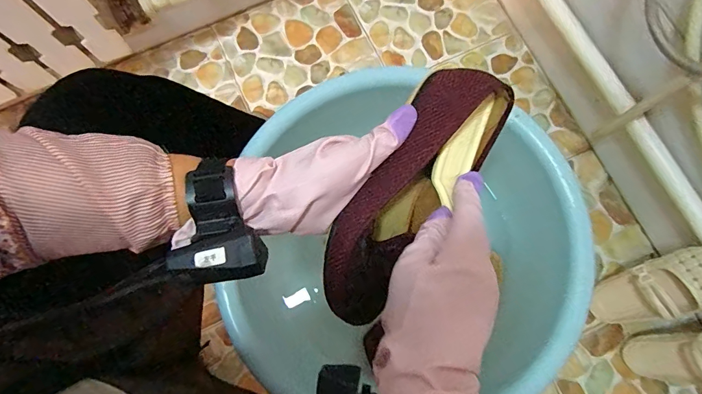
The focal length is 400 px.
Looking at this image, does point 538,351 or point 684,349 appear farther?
point 684,349

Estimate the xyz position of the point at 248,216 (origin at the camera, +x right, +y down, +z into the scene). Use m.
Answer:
(-0.080, 0.015, 0.316)

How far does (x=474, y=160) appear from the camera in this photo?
1.123 ft

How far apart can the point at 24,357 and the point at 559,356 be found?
520mm

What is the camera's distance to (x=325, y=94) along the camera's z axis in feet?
1.690

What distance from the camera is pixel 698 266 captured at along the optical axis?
23.25 inches

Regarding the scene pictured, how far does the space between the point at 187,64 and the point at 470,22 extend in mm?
622

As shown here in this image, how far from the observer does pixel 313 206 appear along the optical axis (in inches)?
12.52

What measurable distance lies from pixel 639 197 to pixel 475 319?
0.689m

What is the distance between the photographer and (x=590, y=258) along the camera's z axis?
0.469m

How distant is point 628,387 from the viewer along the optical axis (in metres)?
0.710

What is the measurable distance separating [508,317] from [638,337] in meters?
0.339

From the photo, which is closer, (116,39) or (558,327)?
(558,327)

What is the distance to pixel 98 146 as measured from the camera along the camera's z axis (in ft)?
0.947

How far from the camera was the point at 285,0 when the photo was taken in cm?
90.3

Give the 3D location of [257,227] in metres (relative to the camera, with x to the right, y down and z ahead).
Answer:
(-0.074, 0.025, 0.321)

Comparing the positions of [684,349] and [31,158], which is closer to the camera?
[31,158]

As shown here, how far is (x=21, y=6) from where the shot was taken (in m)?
0.556

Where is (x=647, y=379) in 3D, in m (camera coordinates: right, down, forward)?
(0.512, 0.315, 0.695)

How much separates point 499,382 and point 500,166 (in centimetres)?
30.8

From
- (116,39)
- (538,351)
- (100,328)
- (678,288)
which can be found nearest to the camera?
(100,328)

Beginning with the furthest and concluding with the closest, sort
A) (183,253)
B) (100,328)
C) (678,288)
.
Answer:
(678,288)
(100,328)
(183,253)
